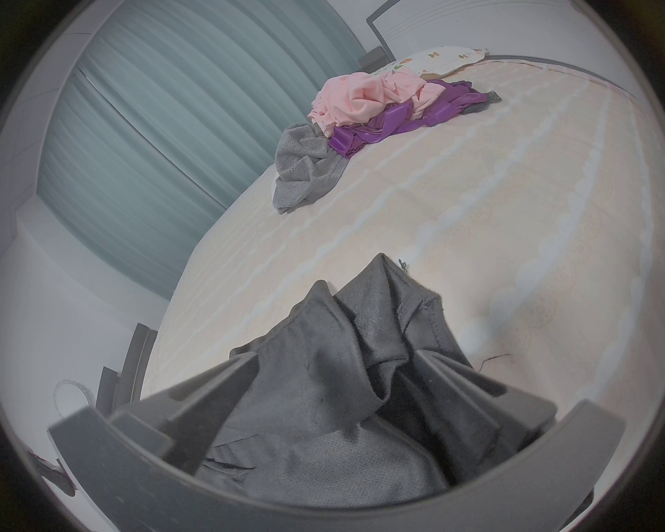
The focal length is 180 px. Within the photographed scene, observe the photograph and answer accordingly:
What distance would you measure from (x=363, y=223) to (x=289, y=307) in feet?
0.39

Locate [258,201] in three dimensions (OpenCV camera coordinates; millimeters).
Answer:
(-237, -206, 534)

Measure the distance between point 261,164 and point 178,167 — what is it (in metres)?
0.72

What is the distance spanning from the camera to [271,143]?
1.19 metres

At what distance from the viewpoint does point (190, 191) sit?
3.983ft

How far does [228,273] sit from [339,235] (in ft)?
0.91

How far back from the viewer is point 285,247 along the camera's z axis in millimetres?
260

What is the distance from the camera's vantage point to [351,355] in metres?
0.10

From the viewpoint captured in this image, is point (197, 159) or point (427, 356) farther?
point (197, 159)

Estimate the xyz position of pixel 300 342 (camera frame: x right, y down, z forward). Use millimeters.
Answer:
(-26, 61, 135)

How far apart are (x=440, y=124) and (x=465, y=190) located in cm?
18.9

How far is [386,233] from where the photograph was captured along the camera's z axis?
164 mm

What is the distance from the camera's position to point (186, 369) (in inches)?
9.89

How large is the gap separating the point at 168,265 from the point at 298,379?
2341 mm

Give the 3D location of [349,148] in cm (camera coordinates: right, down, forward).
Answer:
(3.5, -23.3, 31.7)

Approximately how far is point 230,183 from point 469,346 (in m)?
1.68

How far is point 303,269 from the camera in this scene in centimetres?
20.6

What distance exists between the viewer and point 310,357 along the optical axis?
120mm

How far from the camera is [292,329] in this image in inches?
5.80

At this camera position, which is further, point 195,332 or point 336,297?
point 195,332

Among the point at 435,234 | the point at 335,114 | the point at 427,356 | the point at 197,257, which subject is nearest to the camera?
the point at 427,356

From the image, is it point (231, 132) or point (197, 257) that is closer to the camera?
point (197, 257)

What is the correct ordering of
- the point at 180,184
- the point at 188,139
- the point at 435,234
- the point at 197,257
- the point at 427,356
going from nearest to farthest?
the point at 427,356
the point at 435,234
the point at 197,257
the point at 188,139
the point at 180,184
